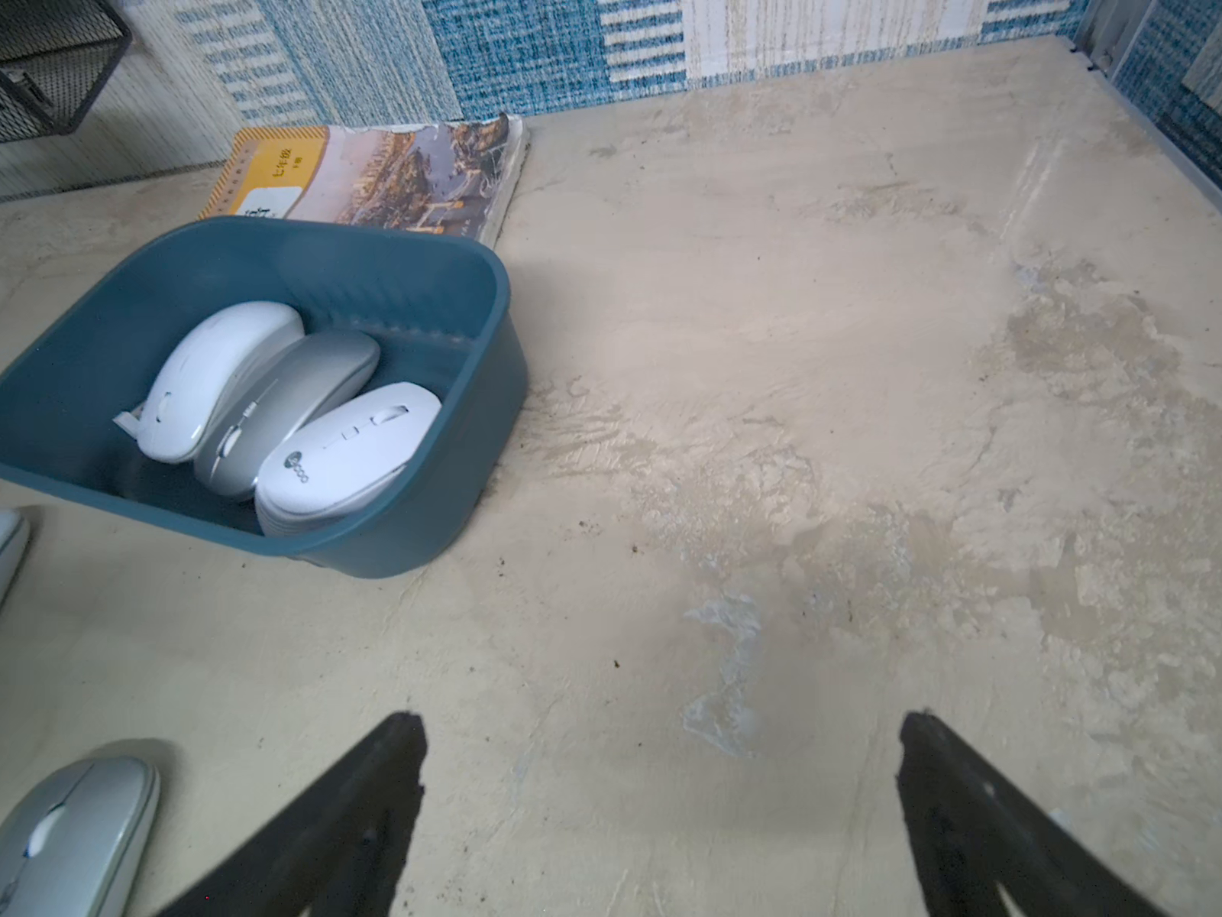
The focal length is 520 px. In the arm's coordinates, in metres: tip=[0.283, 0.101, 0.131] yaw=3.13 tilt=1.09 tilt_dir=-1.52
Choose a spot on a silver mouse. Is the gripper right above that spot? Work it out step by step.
Silver mouse: at (320, 374)
Spot straight below the gripper: (702, 798)
Gap right in the image ≈ -0.205 m
Gap up in the image ≈ 0.188 m
Image right, in the arm's axes = (cos(yaw), sin(yaw)) = (cos(3.13), sin(3.13)) = (-1.000, 0.012)
Image up, in the arm's axes = (-sin(yaw), cos(yaw)) = (-0.012, -1.000)
Move = gap right × image right + gap up × image up = -0.205 × (-1.000, 0.012) + 0.188 × (-0.012, -1.000) = (0.203, -0.190) m
Target = tip + move = (0.283, 0.101) + (0.203, -0.190) = (0.486, -0.089) m
Length of the move = √(0.203² + (-0.190)²) = 0.278 m
Lined up (within 0.02 m)? 0.278 ≥ 0.02, so no
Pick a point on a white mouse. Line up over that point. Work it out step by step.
White mouse: at (234, 345)
Spot straight below the gripper: (702, 798)
Gap right in the image ≈ -0.261 m
Gap up in the image ≈ 0.206 m
Image right, in the arm's axes = (cos(yaw), sin(yaw)) = (cos(3.13), sin(3.13)) = (-1.000, 0.012)
Image up, in the arm's axes = (-sin(yaw), cos(yaw)) = (-0.012, -1.000)
Move = gap right × image right + gap up × image up = -0.261 × (-1.000, 0.012) + 0.206 × (-0.012, -1.000) = (0.259, -0.209) m
Target = tip + move = (0.283, 0.101) + (0.259, -0.209) = (0.542, -0.108) m
Length of the move = √(0.259² + (-0.209)²) = 0.333 m
Lined up to begin with (within 0.02 m)? 0.333 ≥ 0.02, so no
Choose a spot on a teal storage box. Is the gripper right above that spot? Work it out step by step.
Teal storage box: at (421, 291)
Spot straight below the gripper: (702, 798)
Gap right in the image ≈ -0.146 m
Gap up in the image ≈ 0.223 m
Image right, in the arm's axes = (cos(yaw), sin(yaw)) = (cos(3.13), sin(3.13)) = (-1.000, 0.012)
Image up, in the arm's axes = (-sin(yaw), cos(yaw)) = (-0.012, -1.000)
Move = gap right × image right + gap up × image up = -0.146 × (-1.000, 0.012) + 0.223 × (-0.012, -1.000) = (0.143, -0.225) m
Target = tip + move = (0.283, 0.101) + (0.143, -0.225) = (0.426, -0.124) m
Length of the move = √(0.143² + (-0.225)²) = 0.267 m
Lined up (within 0.02 m)? 0.267 ≥ 0.02, so no
